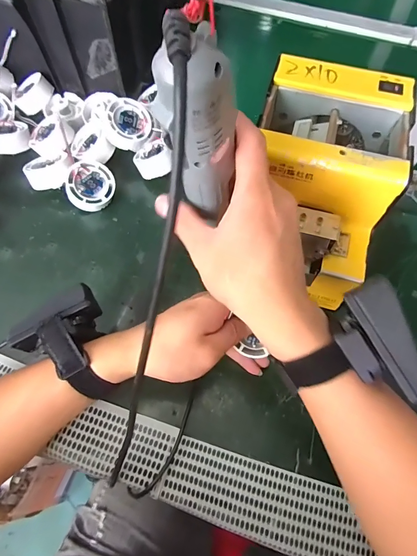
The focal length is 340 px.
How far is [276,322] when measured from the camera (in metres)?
0.221

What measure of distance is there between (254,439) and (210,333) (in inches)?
4.60

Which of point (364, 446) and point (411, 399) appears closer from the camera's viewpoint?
point (411, 399)

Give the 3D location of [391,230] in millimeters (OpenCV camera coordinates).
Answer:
(218, -56, 408)

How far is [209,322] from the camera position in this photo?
0.275 m

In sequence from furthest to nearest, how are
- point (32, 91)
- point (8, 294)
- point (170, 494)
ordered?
point (32, 91)
point (8, 294)
point (170, 494)

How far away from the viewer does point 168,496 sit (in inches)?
11.53

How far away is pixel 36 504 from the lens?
2.496ft

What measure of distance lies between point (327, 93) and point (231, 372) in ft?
0.894

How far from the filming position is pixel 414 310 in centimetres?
36.5

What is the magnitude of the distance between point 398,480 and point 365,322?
4.01 inches

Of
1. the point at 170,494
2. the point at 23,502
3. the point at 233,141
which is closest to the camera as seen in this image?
the point at 233,141

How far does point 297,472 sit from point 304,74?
0.353 metres

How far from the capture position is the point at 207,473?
30.6 centimetres

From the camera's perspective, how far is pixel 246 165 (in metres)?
0.215

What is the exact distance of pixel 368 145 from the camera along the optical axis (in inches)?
13.20

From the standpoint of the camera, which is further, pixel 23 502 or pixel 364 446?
pixel 23 502

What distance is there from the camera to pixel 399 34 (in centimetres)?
60.6

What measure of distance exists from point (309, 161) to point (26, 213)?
0.339 m

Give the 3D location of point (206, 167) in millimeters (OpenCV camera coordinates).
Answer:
(-1, -69, 213)

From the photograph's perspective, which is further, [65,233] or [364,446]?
[65,233]

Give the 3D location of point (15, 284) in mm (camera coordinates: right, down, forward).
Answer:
(-214, 7, 379)

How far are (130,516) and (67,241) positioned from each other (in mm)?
352
